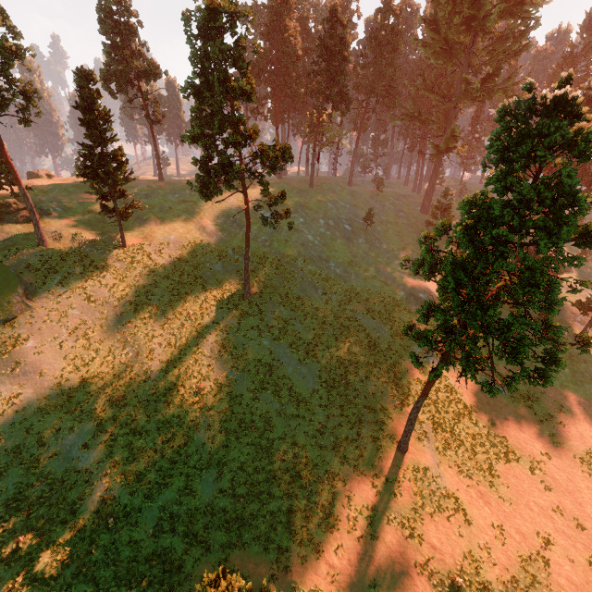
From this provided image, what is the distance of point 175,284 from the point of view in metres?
32.0

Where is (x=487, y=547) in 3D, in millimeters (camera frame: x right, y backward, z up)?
(12563, -19375, -16438)

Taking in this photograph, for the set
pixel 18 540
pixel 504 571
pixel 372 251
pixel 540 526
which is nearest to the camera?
pixel 18 540

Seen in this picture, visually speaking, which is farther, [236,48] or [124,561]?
[236,48]

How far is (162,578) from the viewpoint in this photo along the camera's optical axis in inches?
666

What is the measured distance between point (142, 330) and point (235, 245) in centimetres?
1660

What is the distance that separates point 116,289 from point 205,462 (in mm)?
18616

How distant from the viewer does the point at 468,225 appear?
537 inches

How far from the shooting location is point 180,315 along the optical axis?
1159 inches

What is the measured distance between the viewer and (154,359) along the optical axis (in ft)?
84.5

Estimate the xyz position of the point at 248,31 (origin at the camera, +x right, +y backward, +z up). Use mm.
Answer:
(-3475, -21594, 19266)

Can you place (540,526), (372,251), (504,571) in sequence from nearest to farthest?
(504,571), (540,526), (372,251)

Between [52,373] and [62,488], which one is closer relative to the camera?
[62,488]

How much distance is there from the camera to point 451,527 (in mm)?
20000

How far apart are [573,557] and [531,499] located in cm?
340

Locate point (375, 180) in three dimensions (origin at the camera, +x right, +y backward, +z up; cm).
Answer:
(1837, -6875, 2675)

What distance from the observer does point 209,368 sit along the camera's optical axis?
2661cm

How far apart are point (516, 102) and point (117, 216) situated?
115 ft

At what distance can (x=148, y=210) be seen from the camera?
40594mm

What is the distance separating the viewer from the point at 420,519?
66.9 feet

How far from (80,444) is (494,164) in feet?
94.4

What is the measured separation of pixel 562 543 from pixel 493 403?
10.8 meters

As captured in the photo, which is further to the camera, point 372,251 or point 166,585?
point 372,251
